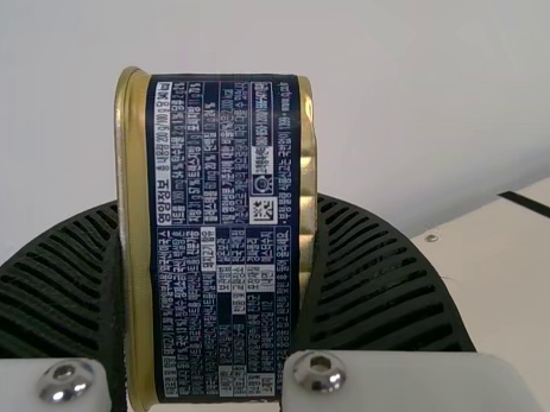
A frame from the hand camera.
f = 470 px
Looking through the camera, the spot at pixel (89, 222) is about 0.12 m away.
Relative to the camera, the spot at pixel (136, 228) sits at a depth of 0.11 m.
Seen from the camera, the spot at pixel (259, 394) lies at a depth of 0.11 m.
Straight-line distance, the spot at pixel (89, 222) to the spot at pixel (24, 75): 0.38 m.
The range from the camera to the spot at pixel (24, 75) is 0.42 m.
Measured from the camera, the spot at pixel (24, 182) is 0.45 m away.
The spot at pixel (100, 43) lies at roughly 0.44 m from the camera.
